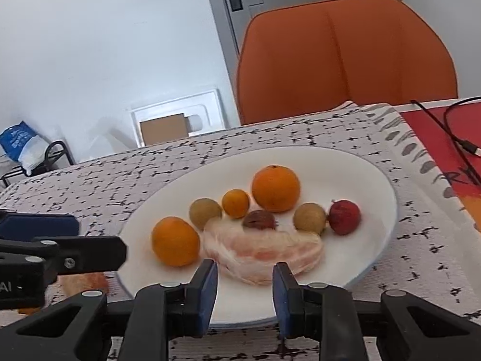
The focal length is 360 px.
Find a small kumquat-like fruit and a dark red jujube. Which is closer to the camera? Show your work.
Small kumquat-like fruit: pixel (236, 203), depth ~ 29.0 cm
Dark red jujube: pixel (258, 221), depth ~ 25.9 cm
Compare the depths: 25.9 < 29.0
Closer to the camera: dark red jujube
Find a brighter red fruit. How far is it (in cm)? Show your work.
Location: (344, 218)
Edges: (344, 199), (344, 235)
Apparent size = 235 - 199 = 36 px
Actual size ~ 2.5 cm
Distance from the camera = focal length * actual size / apparent size = 360 * 2.5 / 36 = 25.0 cm
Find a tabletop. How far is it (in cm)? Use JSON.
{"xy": [65, 183], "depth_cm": 50.8}
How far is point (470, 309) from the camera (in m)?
0.17
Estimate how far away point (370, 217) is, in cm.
23.8
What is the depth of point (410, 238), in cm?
23.7
